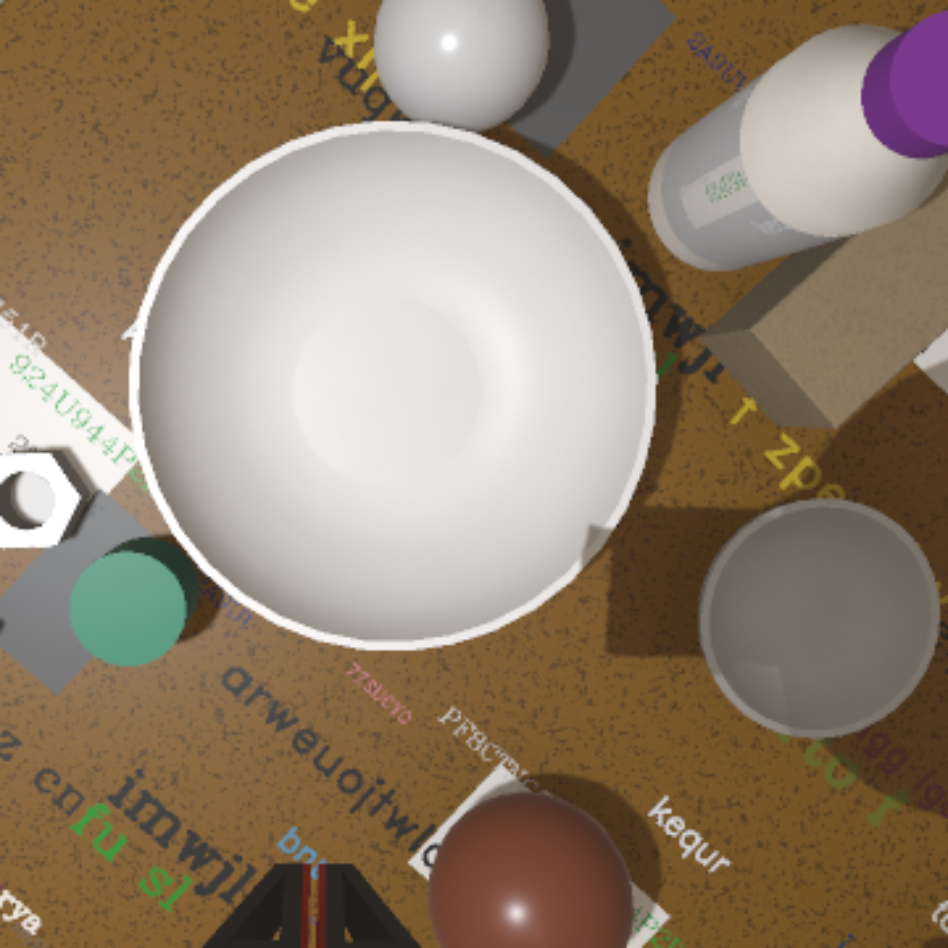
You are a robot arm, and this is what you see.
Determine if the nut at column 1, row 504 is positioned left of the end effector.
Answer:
Yes
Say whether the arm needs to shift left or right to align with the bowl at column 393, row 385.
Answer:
The answer is right.
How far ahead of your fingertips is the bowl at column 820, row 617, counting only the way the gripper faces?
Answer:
Estimated 9.3 in.
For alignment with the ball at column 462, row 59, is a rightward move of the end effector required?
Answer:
Yes
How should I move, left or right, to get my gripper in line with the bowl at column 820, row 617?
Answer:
My answer: right.
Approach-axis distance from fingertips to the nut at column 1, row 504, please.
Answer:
About 9.1 in.
